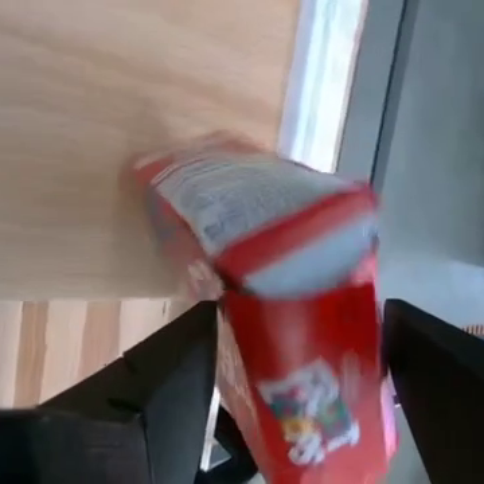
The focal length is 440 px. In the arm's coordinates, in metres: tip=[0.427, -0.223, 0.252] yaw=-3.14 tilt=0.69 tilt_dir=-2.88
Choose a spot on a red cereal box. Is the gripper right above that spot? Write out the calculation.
Red cereal box: at (284, 296)
Spot straight below the gripper: (307, 316)
Gap right in the image ≈ -0.013 m
Gap up in the image ≈ 0.010 m
Image right, in the arm's axes = (cos(yaw), sin(yaw)) = (cos(-3.14), sin(-3.14)) = (-1.000, -0.002)
Image up, in the arm's axes = (-sin(yaw), cos(yaw)) = (0.002, -1.000)
Move = gap right · image right + gap up · image up = -0.013 · (-1.000, -0.002) + 0.010 · (0.002, -1.000) = (0.013, -0.010) m
Goal = tip + move = (0.427, -0.223) + (0.013, -0.010) = (0.440, -0.233) m
Distance to move = √(0.013² + (-0.010)²) = 0.016 m
Lined up (within 0.02 m)? 0.016 < 0.02, so yes
